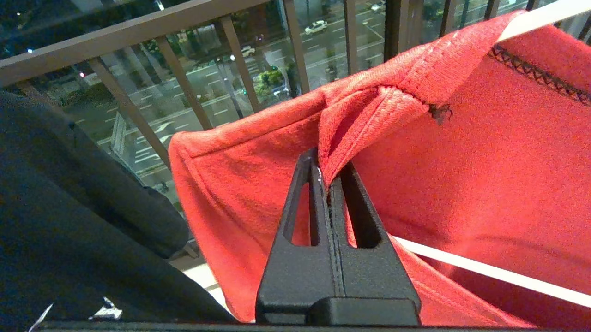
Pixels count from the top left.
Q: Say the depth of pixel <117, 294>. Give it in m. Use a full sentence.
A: Pixel <117, 294> has a depth from the camera of 0.369 meters.
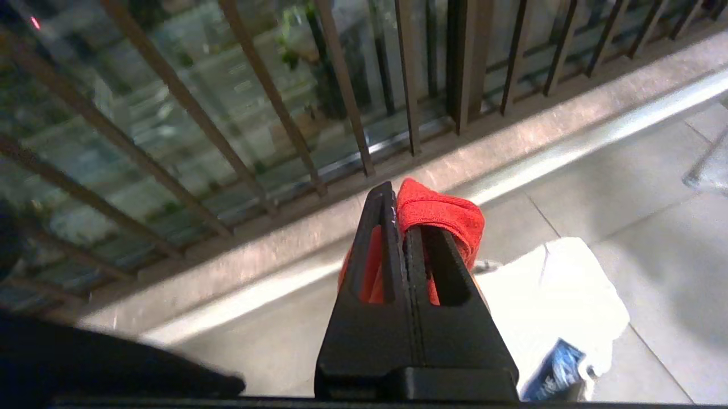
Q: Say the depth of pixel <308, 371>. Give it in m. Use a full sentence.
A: Pixel <308, 371> has a depth from the camera of 1.056 meters.
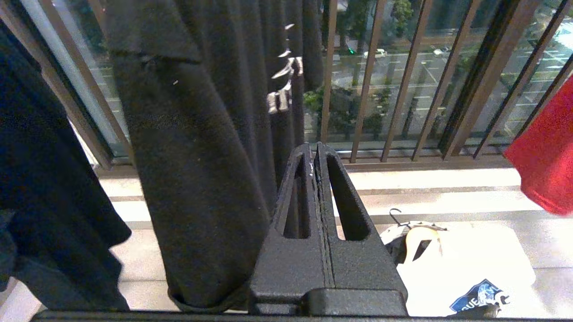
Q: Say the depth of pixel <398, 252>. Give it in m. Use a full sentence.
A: Pixel <398, 252> has a depth from the camera of 0.952 meters.
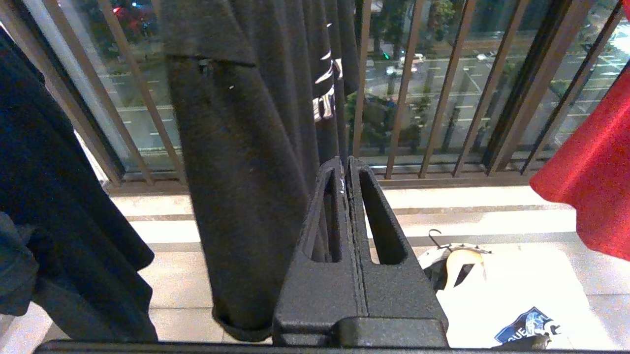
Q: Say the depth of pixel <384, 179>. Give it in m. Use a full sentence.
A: Pixel <384, 179> has a depth from the camera of 1.226 meters.
